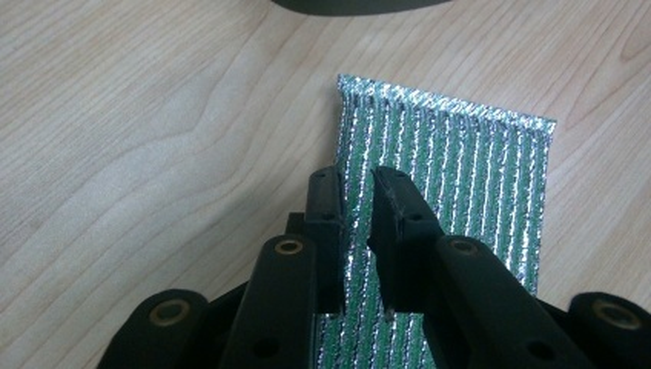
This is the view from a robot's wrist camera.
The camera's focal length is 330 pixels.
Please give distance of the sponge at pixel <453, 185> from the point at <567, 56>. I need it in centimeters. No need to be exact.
9
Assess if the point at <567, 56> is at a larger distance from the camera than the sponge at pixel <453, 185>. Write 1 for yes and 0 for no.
1
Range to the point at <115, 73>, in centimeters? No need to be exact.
13
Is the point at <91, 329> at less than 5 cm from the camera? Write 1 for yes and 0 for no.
0
